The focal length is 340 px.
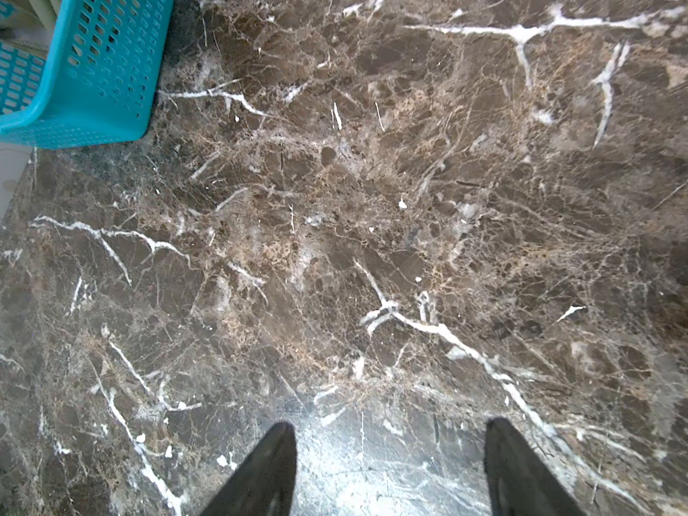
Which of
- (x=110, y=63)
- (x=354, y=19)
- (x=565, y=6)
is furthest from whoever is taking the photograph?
(x=110, y=63)

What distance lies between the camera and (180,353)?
1.140 ft

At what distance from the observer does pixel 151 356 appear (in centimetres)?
36.6

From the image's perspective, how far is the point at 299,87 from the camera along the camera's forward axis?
32.7cm

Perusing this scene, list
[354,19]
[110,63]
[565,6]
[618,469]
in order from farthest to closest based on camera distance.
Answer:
[110,63], [354,19], [565,6], [618,469]

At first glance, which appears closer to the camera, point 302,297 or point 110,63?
point 302,297

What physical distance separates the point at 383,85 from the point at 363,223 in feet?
0.377

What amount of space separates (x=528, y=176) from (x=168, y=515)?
400 millimetres

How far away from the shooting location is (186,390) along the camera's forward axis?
337 mm

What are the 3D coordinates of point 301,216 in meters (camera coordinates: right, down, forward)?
(-0.035, -0.035, 0.304)

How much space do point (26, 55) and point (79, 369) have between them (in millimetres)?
390

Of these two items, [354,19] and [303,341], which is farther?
[354,19]

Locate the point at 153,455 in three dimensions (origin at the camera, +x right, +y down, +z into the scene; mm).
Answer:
(-172, 171, 345)

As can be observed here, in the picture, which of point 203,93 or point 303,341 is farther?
point 203,93

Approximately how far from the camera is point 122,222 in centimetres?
42.1

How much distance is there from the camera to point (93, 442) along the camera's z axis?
388 millimetres

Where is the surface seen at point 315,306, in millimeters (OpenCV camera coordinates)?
(-21, 37, 284)

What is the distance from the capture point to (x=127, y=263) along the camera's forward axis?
0.405 metres

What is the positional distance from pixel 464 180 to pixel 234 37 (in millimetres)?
306

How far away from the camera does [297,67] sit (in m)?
0.332

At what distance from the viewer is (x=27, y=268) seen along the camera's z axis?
1.635ft

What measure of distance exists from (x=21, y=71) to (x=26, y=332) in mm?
313

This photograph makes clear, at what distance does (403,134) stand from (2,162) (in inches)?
24.72
